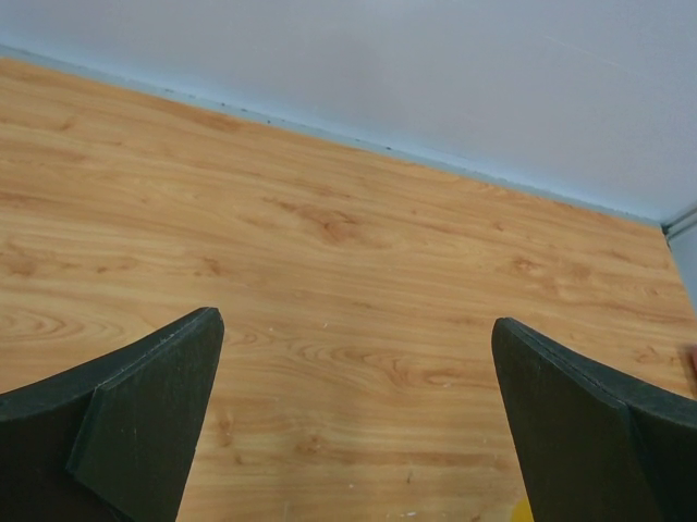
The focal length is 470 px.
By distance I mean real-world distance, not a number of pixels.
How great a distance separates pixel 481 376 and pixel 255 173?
1.282 ft

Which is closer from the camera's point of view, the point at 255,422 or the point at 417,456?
the point at 255,422

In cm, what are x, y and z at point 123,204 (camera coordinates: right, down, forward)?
(-25.4, -6.3, 53.3)

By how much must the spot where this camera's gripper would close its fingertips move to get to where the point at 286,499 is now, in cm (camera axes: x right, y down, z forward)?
(-6.0, 20.7, 29.3)

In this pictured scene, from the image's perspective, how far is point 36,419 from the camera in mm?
66

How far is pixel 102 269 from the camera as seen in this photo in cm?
49.1

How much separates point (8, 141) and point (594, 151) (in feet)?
2.689

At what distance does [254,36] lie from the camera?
1.929ft

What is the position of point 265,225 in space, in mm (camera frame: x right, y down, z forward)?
(-103, -44, 585)

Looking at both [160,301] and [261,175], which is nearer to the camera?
[160,301]

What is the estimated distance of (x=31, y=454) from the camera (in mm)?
65

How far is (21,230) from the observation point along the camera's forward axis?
481mm

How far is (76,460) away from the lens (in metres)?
0.075

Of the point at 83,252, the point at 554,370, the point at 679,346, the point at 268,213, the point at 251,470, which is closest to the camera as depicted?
the point at 554,370

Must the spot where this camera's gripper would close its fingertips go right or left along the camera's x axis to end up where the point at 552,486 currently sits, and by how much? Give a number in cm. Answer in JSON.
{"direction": "right", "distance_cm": 4.3}

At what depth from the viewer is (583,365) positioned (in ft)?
0.326

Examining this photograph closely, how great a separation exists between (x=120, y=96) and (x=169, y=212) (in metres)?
0.186

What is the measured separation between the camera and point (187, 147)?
23.75 inches

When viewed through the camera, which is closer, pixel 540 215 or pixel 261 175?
pixel 261 175

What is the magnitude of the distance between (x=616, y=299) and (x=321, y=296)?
500mm

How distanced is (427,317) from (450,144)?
0.305 metres

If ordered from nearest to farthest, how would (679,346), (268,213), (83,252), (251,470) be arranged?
1. (251,470)
2. (83,252)
3. (268,213)
4. (679,346)

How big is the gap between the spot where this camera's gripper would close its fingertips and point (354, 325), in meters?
0.414

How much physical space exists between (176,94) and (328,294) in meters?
0.349

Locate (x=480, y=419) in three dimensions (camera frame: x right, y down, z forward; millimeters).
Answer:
(158, 190, 556)

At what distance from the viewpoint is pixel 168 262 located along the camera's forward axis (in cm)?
51.8

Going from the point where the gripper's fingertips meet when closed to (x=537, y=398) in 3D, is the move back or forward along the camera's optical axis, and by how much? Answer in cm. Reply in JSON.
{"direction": "back", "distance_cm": 3.8}
